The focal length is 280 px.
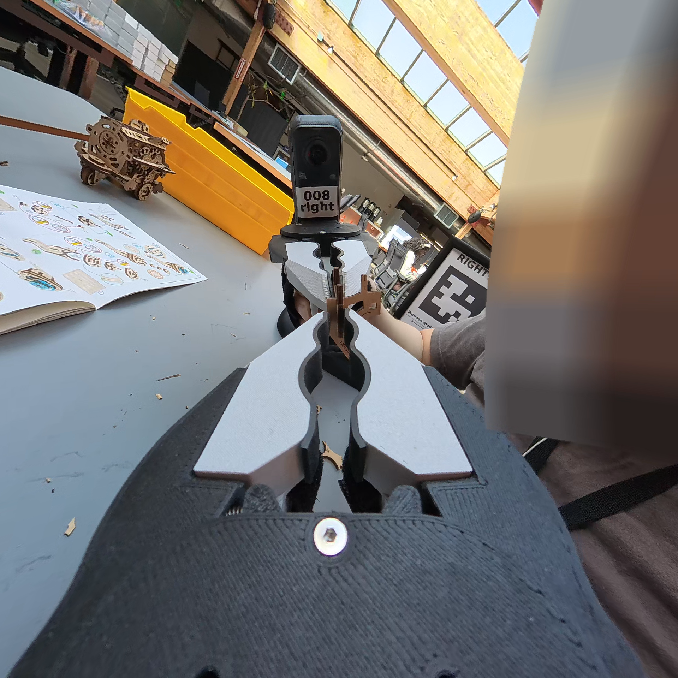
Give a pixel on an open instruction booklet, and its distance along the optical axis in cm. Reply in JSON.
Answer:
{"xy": [73, 256], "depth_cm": 22.9}

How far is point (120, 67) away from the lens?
2.255 m

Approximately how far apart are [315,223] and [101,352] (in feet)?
0.661

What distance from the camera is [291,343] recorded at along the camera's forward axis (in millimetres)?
108

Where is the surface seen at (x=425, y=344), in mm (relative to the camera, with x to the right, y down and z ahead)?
(142, 10, 467)

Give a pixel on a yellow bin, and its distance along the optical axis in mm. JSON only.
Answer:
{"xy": [220, 191], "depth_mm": 486}

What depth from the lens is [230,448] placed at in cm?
7.0

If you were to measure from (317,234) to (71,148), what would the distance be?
0.417 metres

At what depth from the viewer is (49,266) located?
0.212 m

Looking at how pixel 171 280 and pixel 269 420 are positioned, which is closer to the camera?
pixel 269 420

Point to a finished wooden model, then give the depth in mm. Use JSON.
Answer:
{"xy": [124, 161], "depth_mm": 345}

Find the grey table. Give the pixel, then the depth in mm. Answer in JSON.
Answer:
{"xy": [110, 403], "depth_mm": 169}

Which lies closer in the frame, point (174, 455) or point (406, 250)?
point (174, 455)

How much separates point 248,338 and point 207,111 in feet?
15.734

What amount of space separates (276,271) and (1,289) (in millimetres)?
403

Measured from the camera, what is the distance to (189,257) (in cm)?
36.7

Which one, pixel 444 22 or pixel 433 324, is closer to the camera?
pixel 433 324

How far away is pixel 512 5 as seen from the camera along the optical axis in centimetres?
363.0

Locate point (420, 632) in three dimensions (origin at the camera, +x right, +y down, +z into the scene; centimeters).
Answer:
(1.1, 4.1, 4.0)

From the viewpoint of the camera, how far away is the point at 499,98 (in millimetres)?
3504

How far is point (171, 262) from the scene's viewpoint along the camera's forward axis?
0.327 m
